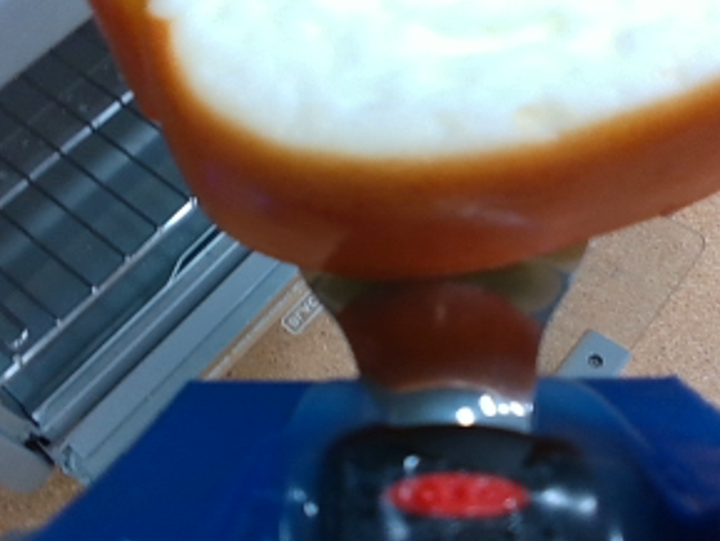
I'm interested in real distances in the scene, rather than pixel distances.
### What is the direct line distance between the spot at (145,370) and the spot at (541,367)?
21.0 centimetres

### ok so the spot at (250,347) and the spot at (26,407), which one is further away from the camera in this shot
The spot at (250,347)

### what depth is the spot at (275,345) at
43.6 centimetres

